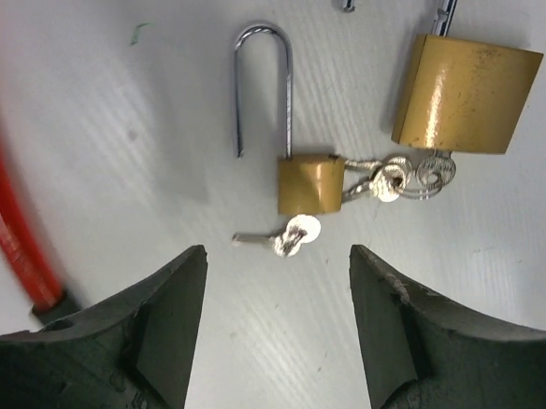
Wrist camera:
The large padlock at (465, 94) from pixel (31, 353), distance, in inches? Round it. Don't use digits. Six inches.
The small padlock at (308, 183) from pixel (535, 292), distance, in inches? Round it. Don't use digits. Seven inches.
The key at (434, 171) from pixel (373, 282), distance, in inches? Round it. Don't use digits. Three inches.
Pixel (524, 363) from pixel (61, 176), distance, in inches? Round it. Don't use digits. Seven inches.
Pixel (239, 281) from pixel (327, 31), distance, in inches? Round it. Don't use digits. Five inches.
